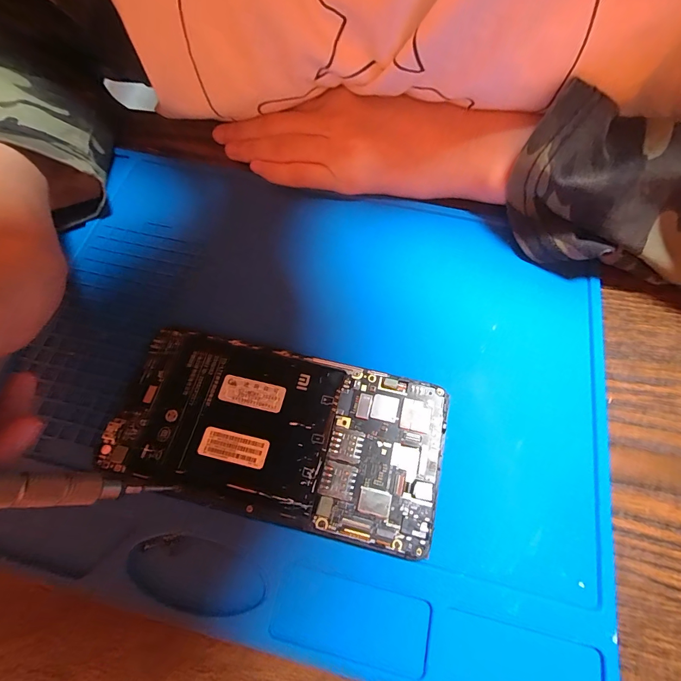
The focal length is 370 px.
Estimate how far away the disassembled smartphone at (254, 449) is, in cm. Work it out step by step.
Edge pixels: (126, 393), (438, 479)
Physical size across the view ≈ 14.6 cm
Size in the image = sqrt((438 - 126)^2 + (479 - 393)^2) = 324 px
Depth = focal length * physical size / size in the image = 370 * 14.6 / 324 = 16.7 cm
